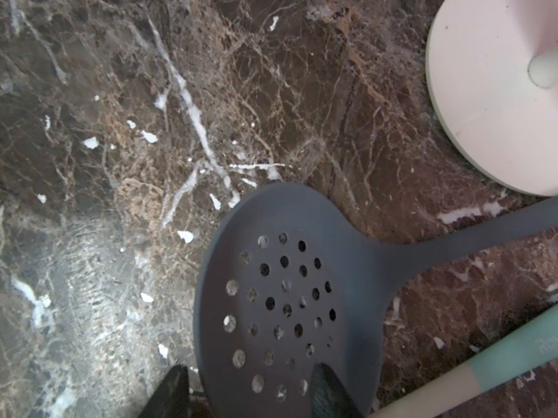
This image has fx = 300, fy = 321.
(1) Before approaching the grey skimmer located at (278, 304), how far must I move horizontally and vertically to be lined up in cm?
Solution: 1.2 cm to the right / 0.3 cm up
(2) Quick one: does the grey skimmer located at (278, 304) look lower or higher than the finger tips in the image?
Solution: higher
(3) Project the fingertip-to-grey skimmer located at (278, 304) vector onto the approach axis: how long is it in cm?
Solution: 2.8 cm
